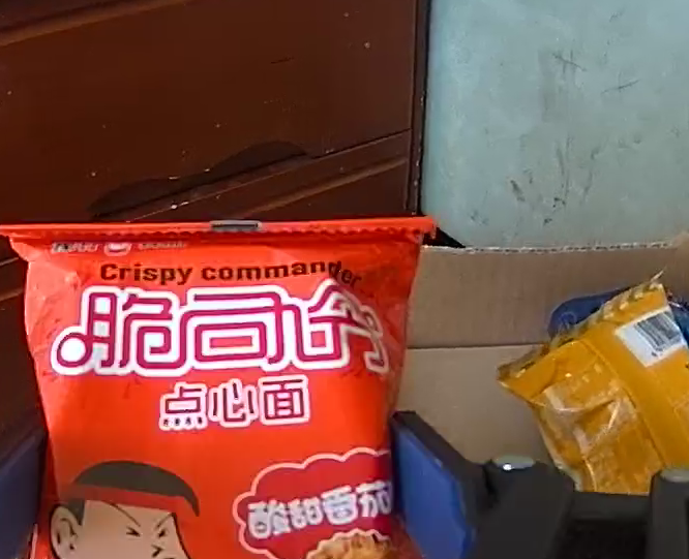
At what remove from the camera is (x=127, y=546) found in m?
0.121

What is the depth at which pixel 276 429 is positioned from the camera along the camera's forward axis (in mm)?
131

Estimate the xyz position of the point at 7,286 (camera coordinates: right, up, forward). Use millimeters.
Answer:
(-243, -7, 523)

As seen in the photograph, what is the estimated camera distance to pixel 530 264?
0.350 m

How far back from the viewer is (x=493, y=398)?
349mm

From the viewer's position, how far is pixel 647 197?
507 mm

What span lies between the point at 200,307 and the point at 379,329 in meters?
0.035

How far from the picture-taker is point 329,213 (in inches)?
26.36

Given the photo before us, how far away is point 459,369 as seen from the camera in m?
0.363

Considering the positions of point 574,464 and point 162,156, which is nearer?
point 574,464

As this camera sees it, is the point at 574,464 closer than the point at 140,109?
Yes

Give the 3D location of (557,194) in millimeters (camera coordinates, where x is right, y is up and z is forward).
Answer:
(166, 64, 581)

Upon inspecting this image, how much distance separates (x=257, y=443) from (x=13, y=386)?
0.508 m

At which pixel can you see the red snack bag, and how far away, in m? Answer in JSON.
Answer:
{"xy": [217, 429], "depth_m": 0.130}

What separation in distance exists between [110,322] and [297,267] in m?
0.037

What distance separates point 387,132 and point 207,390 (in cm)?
55.3

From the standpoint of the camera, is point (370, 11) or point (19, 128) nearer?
point (19, 128)

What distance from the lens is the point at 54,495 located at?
12.3 cm
